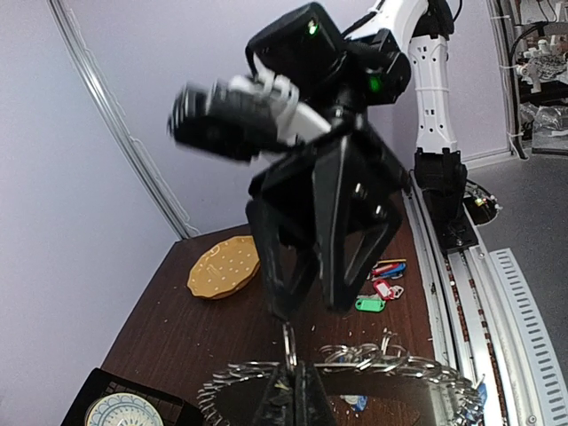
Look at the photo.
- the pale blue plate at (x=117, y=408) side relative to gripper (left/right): left
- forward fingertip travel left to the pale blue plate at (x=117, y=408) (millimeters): 123
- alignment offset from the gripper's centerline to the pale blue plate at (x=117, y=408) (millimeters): left: 272, down: 318
